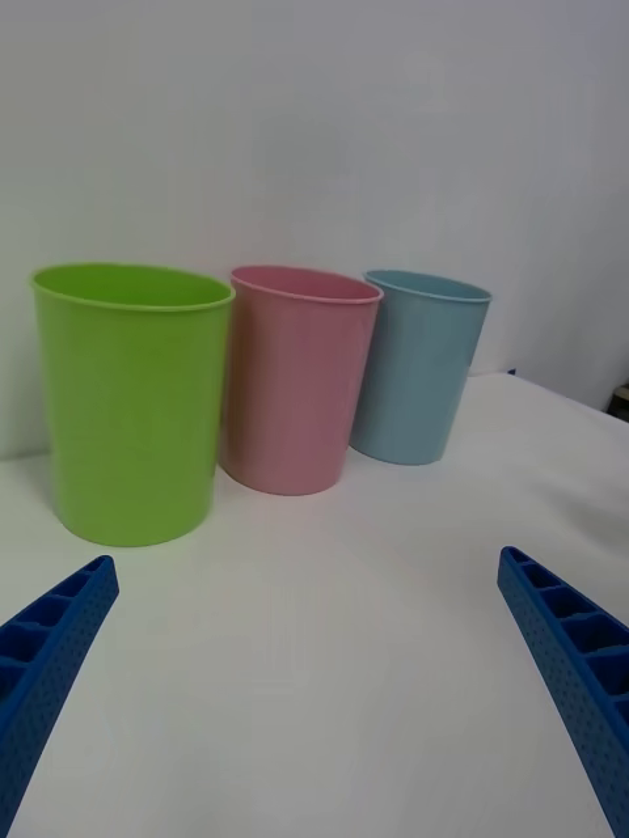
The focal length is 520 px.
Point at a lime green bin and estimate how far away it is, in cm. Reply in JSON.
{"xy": [134, 382], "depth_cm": 38.3}
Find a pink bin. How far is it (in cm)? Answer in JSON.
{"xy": [298, 359], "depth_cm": 48.3}
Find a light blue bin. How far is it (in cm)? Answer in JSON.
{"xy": [422, 350], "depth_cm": 57.8}
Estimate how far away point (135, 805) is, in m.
0.271
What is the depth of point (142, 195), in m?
0.501
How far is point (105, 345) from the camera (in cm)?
36.7
